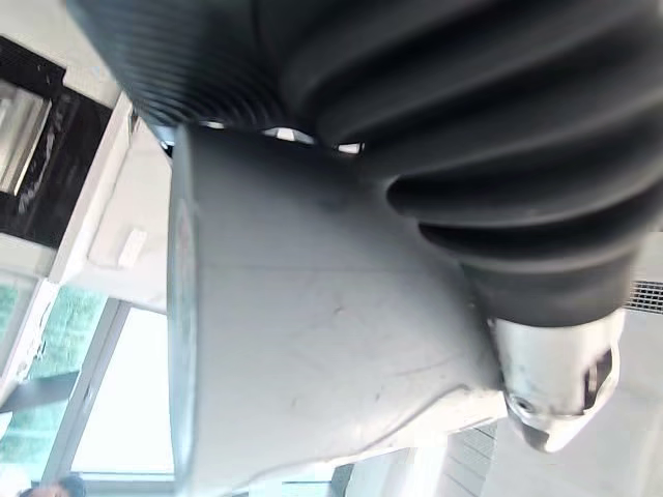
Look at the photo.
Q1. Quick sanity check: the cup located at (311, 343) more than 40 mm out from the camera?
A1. Yep

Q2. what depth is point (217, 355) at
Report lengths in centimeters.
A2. Point (217, 355) sits about 5.4 cm away.

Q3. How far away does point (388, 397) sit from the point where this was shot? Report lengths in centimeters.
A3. Somewhere near 6.8 cm.

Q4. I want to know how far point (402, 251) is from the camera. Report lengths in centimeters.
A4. The camera is 7.1 cm from point (402, 251).

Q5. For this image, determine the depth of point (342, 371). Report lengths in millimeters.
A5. About 63 mm.

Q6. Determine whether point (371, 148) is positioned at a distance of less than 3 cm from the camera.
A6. Nope

